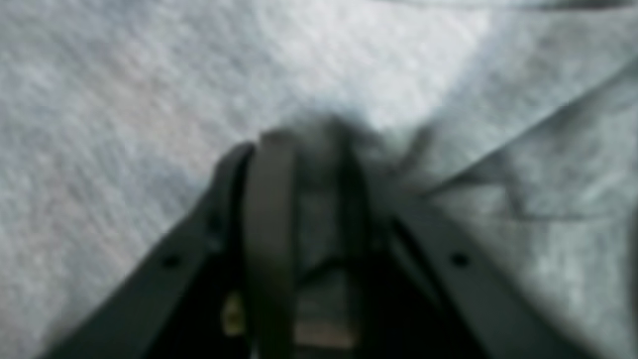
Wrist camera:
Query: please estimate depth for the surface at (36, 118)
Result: Roughly 128mm from the viewpoint.
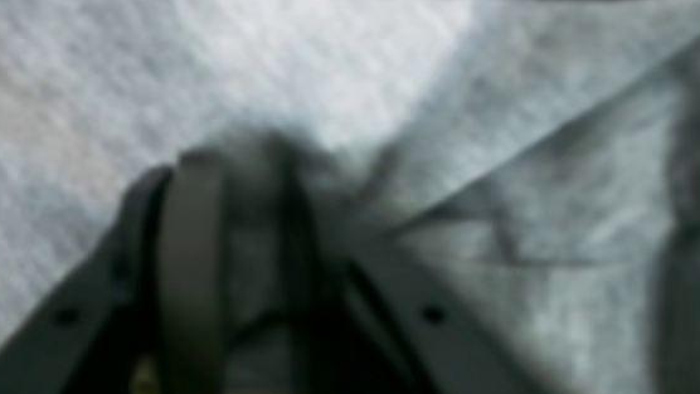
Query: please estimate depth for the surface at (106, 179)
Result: Roughly 119mm from the viewpoint.
